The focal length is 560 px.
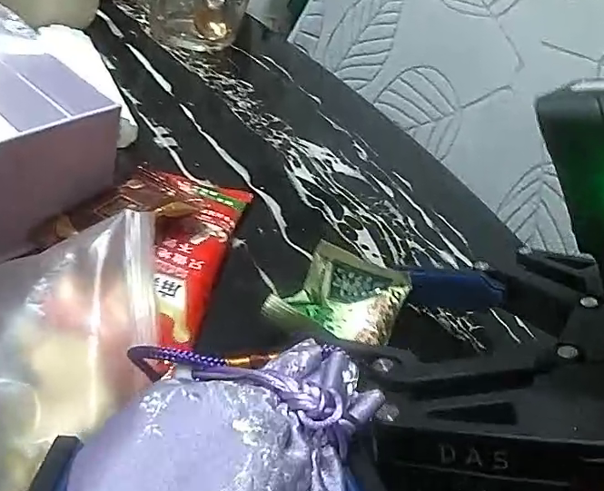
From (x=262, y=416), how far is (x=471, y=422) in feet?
0.27

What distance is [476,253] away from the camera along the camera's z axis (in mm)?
335

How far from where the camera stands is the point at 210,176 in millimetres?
297

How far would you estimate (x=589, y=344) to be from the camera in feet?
0.53

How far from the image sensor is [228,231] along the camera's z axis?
253mm

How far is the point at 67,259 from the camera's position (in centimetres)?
16.7

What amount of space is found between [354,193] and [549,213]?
0.18 metres

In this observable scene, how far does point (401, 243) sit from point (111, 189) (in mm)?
161

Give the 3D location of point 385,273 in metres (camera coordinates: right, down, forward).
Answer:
(0.038, 0.012, 0.250)

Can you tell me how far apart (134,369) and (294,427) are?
0.255 feet

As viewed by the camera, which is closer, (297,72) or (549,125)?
(549,125)

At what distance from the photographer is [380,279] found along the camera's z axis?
0.25 meters

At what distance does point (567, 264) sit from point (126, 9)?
0.42m

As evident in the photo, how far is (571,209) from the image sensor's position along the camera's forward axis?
4.99 inches

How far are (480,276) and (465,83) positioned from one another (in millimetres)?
273

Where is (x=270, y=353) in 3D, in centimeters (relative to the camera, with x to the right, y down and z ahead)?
(-1.2, 4.3, 22.0)

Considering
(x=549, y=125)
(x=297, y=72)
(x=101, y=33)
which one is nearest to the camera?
(x=549, y=125)

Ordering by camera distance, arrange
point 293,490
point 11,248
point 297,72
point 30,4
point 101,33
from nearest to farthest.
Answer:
point 293,490
point 11,248
point 30,4
point 101,33
point 297,72

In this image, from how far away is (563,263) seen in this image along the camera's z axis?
0.755 ft

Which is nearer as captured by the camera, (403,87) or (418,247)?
(418,247)

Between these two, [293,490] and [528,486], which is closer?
[293,490]

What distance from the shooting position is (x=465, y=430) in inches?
5.63

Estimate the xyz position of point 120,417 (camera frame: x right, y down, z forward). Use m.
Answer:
(-0.033, 0.031, 0.094)
